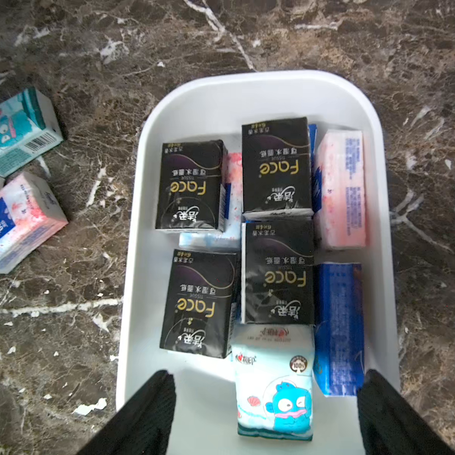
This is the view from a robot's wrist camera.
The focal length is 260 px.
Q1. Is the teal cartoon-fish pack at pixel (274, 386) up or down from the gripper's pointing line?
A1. Down.

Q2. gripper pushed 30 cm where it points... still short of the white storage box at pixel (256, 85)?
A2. No.

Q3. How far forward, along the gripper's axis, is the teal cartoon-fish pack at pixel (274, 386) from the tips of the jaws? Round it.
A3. About 0.04 m.

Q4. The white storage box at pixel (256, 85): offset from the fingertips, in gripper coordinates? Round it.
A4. Left: 0.01 m / up: 0.09 m / forward: 0.14 m.

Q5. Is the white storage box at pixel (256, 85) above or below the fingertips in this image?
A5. Above.

